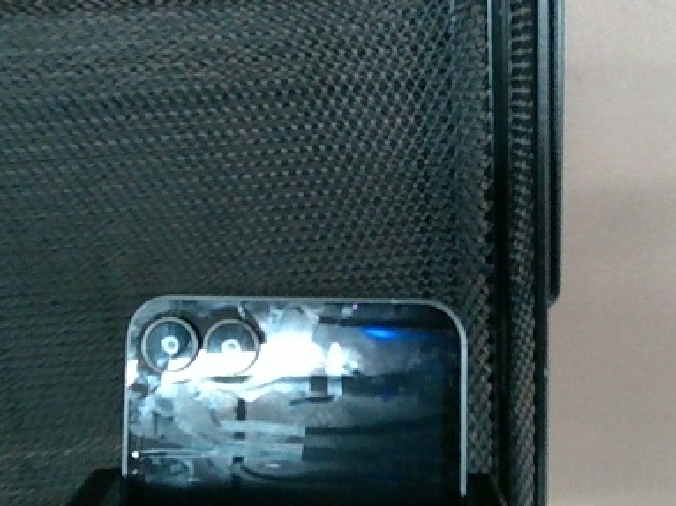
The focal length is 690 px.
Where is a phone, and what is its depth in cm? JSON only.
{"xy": [297, 464], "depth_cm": 14.7}
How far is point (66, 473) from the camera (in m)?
0.324
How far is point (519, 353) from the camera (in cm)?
18.0
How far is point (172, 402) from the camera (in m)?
0.148
